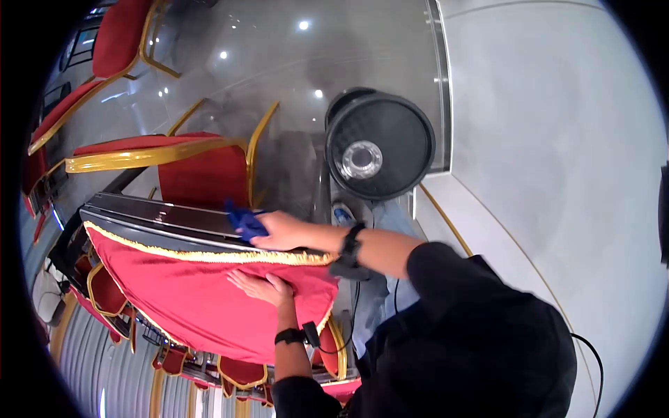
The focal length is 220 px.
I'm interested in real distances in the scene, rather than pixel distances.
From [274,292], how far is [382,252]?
0.967ft

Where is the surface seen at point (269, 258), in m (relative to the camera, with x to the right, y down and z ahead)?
(-0.173, 0.092, 0.435)

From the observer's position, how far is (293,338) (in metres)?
0.41

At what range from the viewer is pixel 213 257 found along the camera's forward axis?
411mm

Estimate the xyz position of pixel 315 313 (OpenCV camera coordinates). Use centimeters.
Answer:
(-10.3, 29.8, 59.8)

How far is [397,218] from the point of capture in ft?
2.59

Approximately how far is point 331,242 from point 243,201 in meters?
0.42

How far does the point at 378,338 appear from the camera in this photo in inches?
20.76

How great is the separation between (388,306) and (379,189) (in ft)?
1.35

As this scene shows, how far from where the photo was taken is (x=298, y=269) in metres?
0.46

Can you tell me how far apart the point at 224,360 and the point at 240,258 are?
1348 mm

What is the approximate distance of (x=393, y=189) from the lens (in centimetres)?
77.8

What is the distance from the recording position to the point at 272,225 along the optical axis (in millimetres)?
414

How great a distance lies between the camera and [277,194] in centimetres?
109.4

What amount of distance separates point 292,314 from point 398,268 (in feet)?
1.04

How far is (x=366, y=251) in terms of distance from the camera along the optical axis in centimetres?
37.4

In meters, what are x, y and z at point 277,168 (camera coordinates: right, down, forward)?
(-0.387, -0.250, 1.098)

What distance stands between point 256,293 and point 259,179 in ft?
2.11
